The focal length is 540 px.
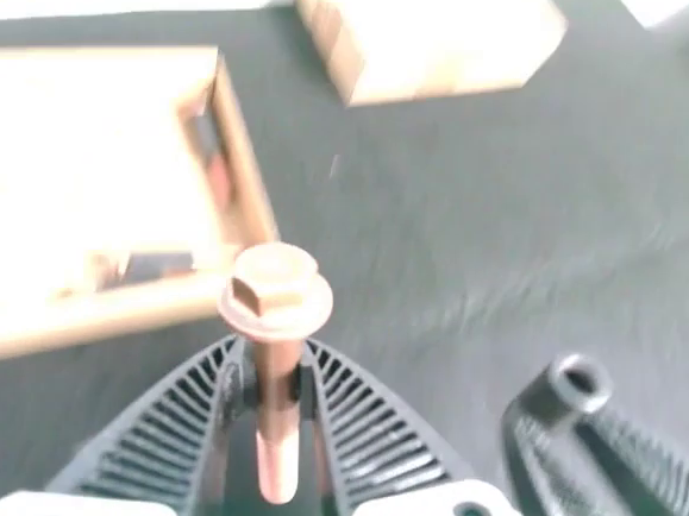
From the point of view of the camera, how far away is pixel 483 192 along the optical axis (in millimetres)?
383

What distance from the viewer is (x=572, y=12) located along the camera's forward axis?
0.508 m

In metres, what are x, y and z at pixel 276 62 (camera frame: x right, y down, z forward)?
(-0.050, -0.144, 0.398)

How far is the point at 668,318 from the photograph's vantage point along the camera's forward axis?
366mm

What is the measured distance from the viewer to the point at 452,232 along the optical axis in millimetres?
362

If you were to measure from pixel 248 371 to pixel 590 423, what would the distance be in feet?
0.332

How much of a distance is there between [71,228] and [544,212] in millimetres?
309

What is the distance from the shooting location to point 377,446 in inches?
3.58

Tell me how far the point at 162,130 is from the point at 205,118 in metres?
0.029

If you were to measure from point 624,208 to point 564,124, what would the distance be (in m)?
0.081

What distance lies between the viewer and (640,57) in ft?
1.625

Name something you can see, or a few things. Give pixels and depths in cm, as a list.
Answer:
- copper-coloured bolt (275,299): 10.5 cm

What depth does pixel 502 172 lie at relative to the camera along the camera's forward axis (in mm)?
395

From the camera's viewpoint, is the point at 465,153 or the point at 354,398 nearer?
the point at 354,398

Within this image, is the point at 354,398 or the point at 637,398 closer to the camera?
the point at 354,398

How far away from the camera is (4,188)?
0.306 metres

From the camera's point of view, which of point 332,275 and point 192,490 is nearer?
point 192,490

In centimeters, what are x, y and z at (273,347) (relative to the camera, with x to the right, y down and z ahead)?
(-1.5, 1.9, 11.4)
